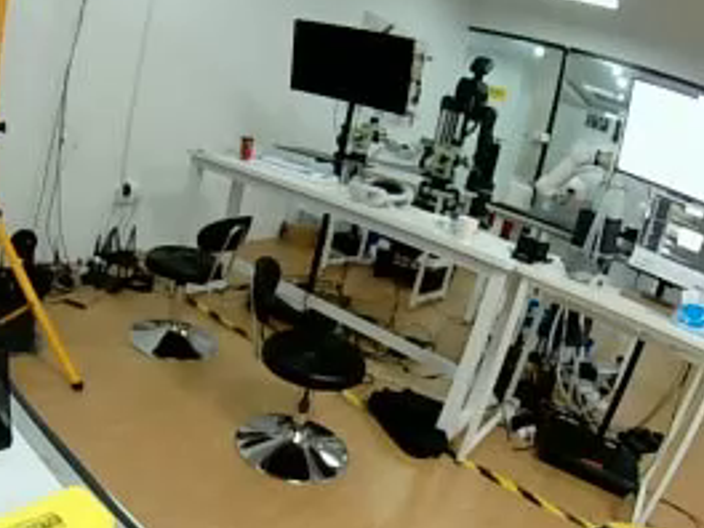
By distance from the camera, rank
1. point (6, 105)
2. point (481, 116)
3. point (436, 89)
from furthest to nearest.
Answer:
1. point (436, 89)
2. point (481, 116)
3. point (6, 105)

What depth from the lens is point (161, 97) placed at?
2894 mm

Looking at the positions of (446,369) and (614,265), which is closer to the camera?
(614,265)

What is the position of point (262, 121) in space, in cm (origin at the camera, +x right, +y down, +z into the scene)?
(-58.0, -95.7, 364.1)

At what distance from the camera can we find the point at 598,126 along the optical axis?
5213 mm

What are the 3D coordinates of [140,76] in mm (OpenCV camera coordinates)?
(-1103, -1021, 2732)

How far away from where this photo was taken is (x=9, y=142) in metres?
2.21

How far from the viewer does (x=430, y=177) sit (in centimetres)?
332.1

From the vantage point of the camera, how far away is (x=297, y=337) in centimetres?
173.9

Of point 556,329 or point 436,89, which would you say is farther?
point 436,89

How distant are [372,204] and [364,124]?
1.60 metres

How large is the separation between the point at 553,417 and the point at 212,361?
1511 mm

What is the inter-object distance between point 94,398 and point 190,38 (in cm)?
211.9

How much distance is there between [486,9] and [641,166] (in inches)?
171.46

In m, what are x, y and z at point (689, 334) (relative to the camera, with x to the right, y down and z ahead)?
(1.032, 0.197, 1.477)

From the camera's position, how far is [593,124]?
17.170ft

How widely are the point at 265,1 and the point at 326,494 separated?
296.7 centimetres

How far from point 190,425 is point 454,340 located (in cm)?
179.8

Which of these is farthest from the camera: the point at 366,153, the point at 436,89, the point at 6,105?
the point at 436,89

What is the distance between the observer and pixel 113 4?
243.2cm

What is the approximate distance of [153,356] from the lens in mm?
2131

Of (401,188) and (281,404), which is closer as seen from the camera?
(281,404)

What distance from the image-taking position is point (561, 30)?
17.087 feet
